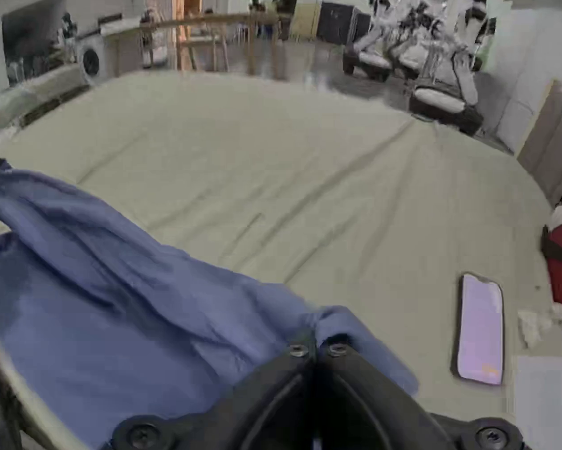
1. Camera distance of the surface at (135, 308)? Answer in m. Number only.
0.222
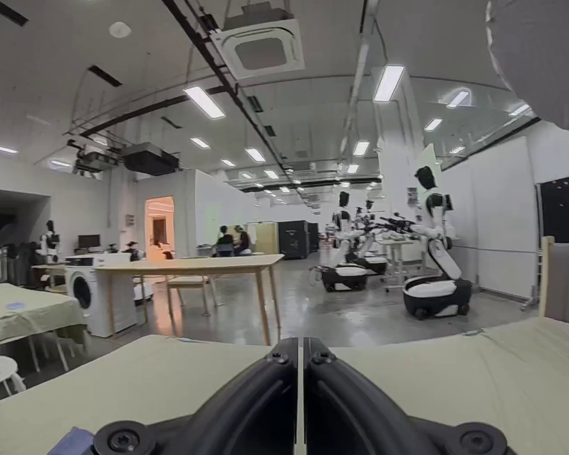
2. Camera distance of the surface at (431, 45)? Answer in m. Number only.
4.102
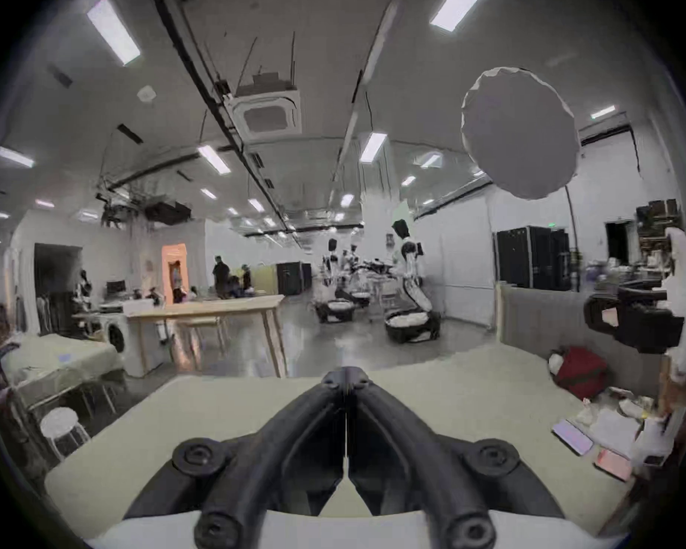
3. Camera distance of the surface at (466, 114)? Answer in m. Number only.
0.974
